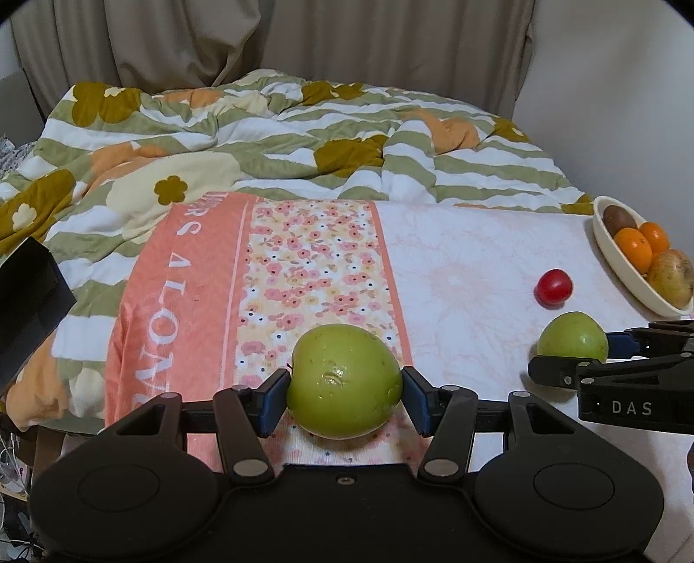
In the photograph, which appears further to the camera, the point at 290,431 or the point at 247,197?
the point at 247,197

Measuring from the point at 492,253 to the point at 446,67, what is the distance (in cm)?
131.6

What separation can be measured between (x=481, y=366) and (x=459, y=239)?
122 millimetres

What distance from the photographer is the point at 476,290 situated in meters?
0.240

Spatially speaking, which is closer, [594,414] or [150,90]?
[594,414]

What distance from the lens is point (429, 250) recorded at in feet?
0.850

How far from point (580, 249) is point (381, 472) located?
0.359 m

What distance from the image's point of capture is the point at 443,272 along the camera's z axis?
0.247 metres

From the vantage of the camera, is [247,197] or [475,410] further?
[247,197]

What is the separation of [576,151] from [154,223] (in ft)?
4.213

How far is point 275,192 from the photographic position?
572 millimetres

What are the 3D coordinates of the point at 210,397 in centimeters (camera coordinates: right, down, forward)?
(-7.9, 5.6, 17.1)

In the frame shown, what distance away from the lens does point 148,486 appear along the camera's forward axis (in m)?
0.048

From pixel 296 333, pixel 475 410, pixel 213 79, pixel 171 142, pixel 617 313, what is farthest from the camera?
pixel 213 79

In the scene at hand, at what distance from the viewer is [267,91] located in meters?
0.850

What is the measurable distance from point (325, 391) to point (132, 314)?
5.74 inches

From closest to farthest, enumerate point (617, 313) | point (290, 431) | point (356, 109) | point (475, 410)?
1. point (475, 410)
2. point (290, 431)
3. point (617, 313)
4. point (356, 109)

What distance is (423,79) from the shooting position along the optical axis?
3.745 ft

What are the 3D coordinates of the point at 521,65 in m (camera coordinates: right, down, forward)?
(0.737, -1.001, 0.949)

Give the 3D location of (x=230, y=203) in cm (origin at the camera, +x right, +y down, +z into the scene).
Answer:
(-10.5, -8.8, 26.9)

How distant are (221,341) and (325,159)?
0.550 m

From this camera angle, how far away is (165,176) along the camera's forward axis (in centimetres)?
52.9

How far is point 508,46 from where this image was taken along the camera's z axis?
93.1 centimetres
